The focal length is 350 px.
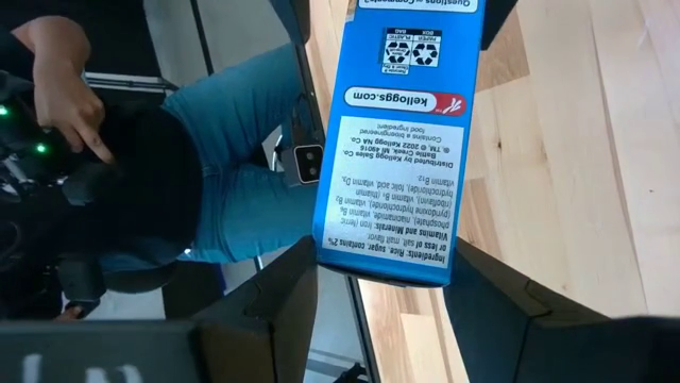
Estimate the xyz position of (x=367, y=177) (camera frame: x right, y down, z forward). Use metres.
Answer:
(0.007, -0.005, 0.100)

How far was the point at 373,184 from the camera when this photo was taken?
0.326 feet

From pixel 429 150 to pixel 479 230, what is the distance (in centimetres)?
25.0

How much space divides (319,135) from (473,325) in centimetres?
36.3

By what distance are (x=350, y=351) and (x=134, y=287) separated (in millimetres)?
1183

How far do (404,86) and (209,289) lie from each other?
101.46 inches

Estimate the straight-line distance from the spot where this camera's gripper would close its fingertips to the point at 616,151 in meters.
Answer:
0.235

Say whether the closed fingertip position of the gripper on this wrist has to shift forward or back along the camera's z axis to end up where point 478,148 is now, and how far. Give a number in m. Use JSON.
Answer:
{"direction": "forward", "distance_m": 0.199}

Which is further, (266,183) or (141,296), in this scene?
(141,296)

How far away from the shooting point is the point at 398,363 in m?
0.418

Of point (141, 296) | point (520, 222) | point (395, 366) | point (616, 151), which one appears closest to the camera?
point (616, 151)

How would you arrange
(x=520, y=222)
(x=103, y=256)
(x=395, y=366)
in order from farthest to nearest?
(x=103, y=256), (x=395, y=366), (x=520, y=222)

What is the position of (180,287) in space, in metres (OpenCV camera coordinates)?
(-1.073, 0.615, 2.237)

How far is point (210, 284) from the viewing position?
239.8 centimetres

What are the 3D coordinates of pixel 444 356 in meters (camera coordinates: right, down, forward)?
(0.111, 0.178, 0.372)

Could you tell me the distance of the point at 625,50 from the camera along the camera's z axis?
0.758 ft

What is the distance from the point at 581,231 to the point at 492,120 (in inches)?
4.47

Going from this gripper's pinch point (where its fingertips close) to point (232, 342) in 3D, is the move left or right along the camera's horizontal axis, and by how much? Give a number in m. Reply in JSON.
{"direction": "left", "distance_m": 0.025}

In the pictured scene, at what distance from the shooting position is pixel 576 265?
27.3 centimetres

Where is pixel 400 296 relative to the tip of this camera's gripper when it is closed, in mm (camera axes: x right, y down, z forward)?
(56, 100, 289)

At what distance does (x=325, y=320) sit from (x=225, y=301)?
6.391 ft

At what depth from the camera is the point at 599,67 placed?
242 mm

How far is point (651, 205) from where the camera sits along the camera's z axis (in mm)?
236

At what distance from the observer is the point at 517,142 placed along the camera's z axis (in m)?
0.286

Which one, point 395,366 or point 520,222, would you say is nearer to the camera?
point 520,222

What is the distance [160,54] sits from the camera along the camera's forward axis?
8.296 ft

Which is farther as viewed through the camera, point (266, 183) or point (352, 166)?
point (266, 183)
